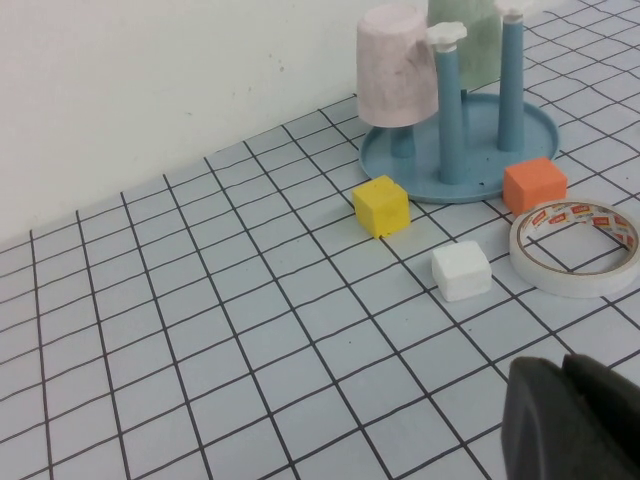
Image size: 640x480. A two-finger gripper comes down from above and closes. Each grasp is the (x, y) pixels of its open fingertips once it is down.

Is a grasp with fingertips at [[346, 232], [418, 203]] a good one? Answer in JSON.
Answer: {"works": true}

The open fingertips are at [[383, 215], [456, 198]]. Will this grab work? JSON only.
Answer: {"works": false, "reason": "finger_hits_object"}

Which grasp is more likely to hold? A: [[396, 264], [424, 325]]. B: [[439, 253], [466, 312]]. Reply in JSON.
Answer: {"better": "B", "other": "misses"}

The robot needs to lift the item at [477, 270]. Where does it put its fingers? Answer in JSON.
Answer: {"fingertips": [[423, 289], [498, 269]]}

